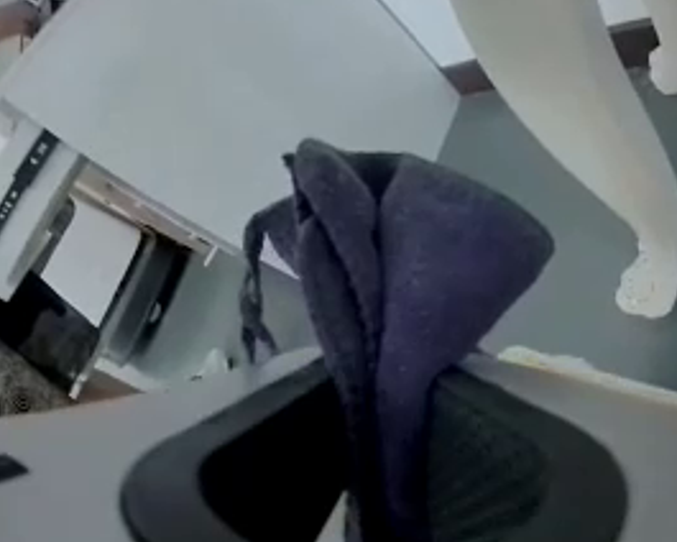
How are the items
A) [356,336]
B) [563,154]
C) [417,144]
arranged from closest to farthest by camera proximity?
[356,336]
[563,154]
[417,144]

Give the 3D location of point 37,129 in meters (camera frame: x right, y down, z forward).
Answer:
(-0.444, -0.174, 0.461)

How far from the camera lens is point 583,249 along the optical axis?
53.2cm

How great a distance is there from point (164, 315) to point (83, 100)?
57.11 inches

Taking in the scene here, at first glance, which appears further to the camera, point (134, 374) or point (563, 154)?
point (134, 374)

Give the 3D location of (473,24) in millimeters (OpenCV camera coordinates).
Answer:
(67, -119, 155)

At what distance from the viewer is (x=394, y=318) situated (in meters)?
0.091

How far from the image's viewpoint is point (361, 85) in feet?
2.330

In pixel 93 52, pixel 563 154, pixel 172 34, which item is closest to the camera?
pixel 563 154

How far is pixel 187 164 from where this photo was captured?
57.2 centimetres

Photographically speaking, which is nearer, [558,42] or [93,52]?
[558,42]

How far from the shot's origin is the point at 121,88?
1.605ft

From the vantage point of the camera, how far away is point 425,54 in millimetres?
785

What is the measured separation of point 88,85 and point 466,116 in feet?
2.556

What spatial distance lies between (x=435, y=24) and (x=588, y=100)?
2.249 feet

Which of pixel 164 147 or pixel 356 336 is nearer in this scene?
pixel 356 336

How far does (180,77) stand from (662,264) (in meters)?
0.697

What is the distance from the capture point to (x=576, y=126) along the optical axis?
0.184 meters

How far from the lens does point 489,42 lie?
0.159m

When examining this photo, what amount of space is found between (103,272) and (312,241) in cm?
203.1

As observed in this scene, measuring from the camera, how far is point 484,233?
9.5 centimetres

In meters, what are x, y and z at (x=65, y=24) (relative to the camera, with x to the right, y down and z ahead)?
(-0.411, -0.322, 0.420)

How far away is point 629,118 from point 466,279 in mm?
198
